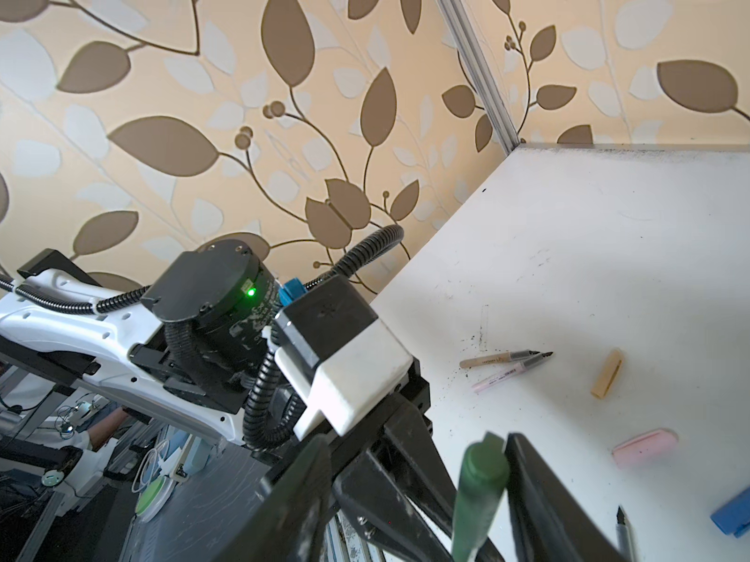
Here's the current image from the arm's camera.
Prompt: Suppose a depth-based mist overlay is applied to the picture. Which of the tan cap at pixel (x=607, y=373) or the green cap at pixel (x=485, y=462) would be hidden less by the mist?
Response: The green cap.

Prompt: Put a dot at the midpoint of the pink cap at pixel (x=644, y=446) and the tan pen at pixel (x=497, y=358): is the pink cap at pixel (x=644, y=446) to the dot's left or right?
Response: Right.

Prompt: If this picture were projected onto a translucent screen, which side would the tan cap at pixel (x=607, y=373) be on for someone watching from behind it: left or right?
Response: Left.

Prompt: Would a robot be mistaken if it reported that the green cap at pixel (x=485, y=462) appears left of the tan cap at pixel (x=607, y=373) in the camera image?
Response: No.

Prompt: If a sonar at the camera pinged, whose echo would come back first, the green cap at pixel (x=485, y=462) or the tan cap at pixel (x=607, y=373)?
Response: The green cap.

Prompt: Which way in the image would the pink cap at pixel (x=644, y=446) need to slide to cover the tan pen at pixel (x=497, y=358), left or right?
Response: Left.

